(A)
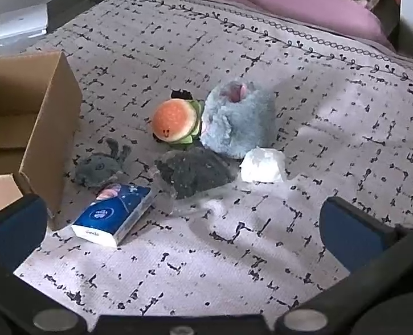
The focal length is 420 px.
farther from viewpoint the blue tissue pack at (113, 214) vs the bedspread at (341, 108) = the bedspread
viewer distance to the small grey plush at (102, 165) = 46.2 centimeters
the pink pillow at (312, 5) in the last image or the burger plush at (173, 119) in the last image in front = the burger plush
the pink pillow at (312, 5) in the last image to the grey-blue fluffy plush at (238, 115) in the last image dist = 38.4 centimeters
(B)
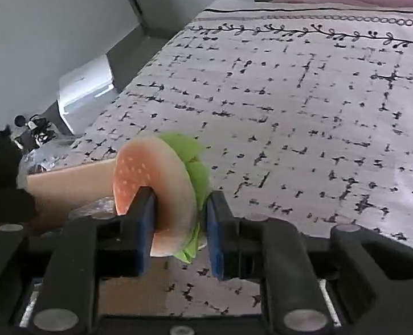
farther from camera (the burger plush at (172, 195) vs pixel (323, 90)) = pixel (323, 90)
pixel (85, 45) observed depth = 152.1 centimeters
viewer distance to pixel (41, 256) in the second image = 8.5 centimeters
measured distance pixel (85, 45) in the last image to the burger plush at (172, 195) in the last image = 152.5 centimeters
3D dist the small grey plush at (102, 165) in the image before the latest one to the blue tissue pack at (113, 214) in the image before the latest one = 8.4 centimeters
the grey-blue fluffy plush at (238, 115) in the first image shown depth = 44.8 centimeters
